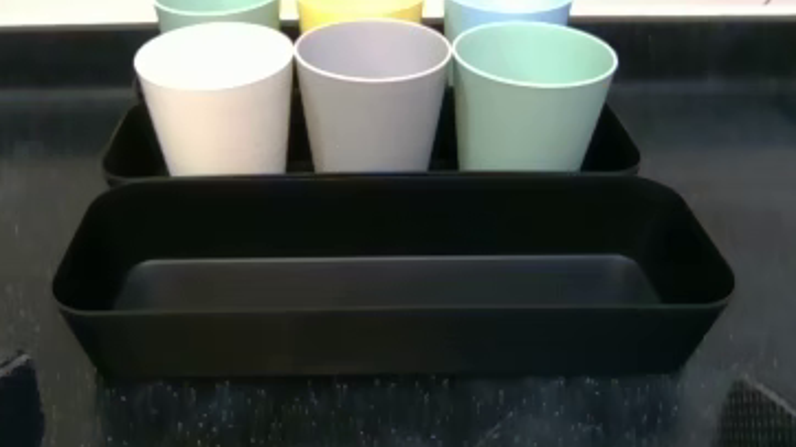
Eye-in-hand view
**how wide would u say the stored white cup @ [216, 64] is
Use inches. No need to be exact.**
Probably around 3 in.

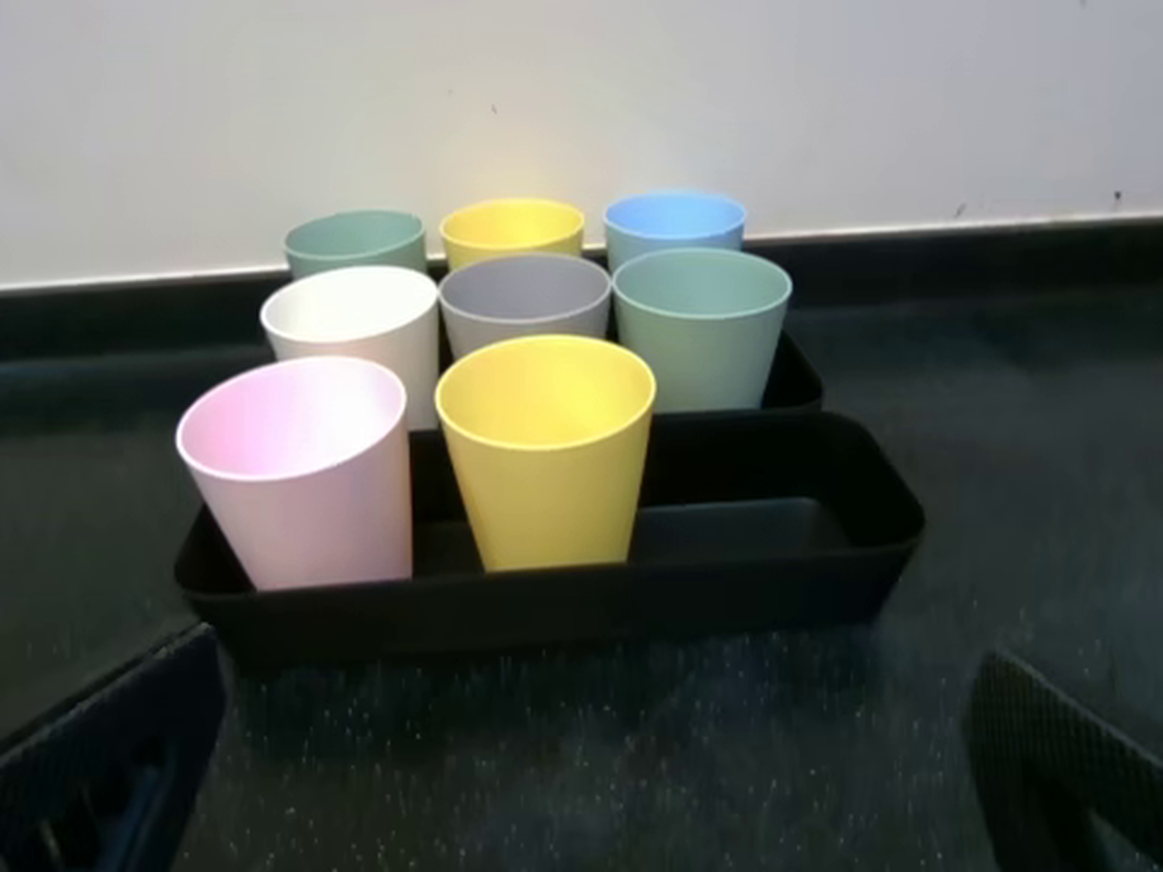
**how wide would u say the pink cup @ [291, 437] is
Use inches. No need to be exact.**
Probably around 3 in.

